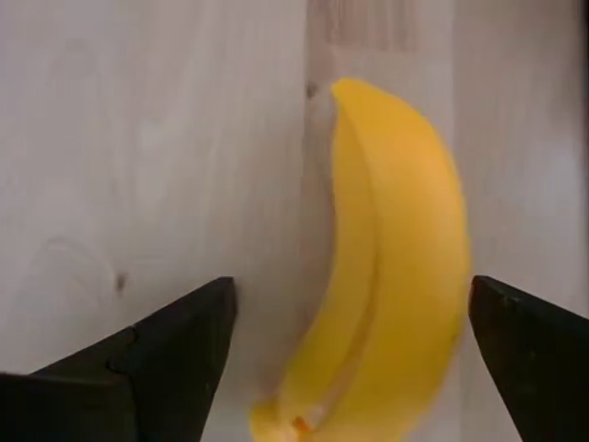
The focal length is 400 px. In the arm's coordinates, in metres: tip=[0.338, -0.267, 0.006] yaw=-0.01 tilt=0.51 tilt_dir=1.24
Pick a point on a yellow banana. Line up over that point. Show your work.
Yellow banana: at (385, 265)
Going straight down, the gripper lands at: (341, 294)
Gap right in the picture ≈ 0.004 m
Gap up in the picture ≈ 0.007 m
Picture right, in the arm's axes = (cos(yaw), sin(yaw)) = (cos(-0.01), sin(-0.01)) = (1.000, -0.010)
Picture up, in the arm's axes = (-sin(yaw), cos(yaw)) = (0.010, 1.000)
Move = gap right × picture right + gap up × picture up = 0.004 × (1.000, -0.010) + 0.007 × (0.010, 1.000) = (0.004, 0.007) m
New position = tip + move = (0.338, -0.267) + (0.004, 0.007) = (0.342, -0.260) m
Length of the move = √(0.004² + 0.007²) = 0.008 m
Lined up before moving (within 0.02 m)? 0.008 < 0.02, so yes
